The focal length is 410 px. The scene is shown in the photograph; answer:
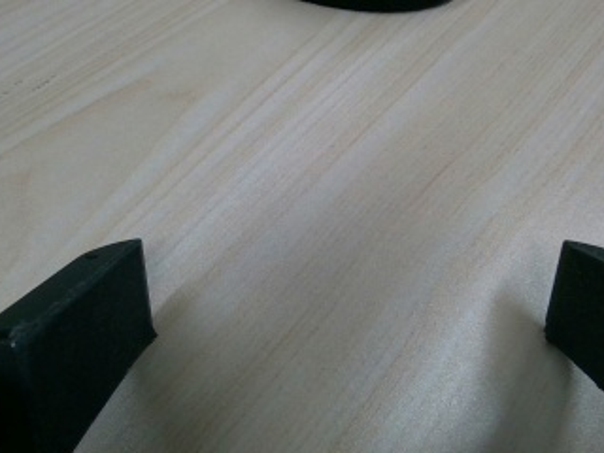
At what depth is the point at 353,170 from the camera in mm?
117

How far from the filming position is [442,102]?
12.8 centimetres

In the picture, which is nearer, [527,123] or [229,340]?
[229,340]

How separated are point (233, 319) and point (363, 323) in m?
0.031

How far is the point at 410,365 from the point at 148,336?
6.0cm

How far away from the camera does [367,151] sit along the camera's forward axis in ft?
0.393

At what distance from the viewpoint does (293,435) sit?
8.7cm

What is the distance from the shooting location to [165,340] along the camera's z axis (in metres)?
0.096

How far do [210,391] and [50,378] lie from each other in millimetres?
39

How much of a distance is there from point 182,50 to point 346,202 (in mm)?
81

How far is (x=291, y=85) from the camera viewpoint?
0.434 ft

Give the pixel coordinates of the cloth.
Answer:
(374, 4)

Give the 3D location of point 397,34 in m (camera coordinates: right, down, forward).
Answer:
(0.034, -0.067, 0.142)

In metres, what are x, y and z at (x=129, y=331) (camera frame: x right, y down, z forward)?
(-0.033, 0.020, 0.078)

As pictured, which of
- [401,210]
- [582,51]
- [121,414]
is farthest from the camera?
[582,51]

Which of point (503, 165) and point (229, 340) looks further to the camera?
point (503, 165)

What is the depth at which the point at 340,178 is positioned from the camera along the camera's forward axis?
4.56 inches

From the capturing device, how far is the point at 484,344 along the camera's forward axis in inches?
3.72
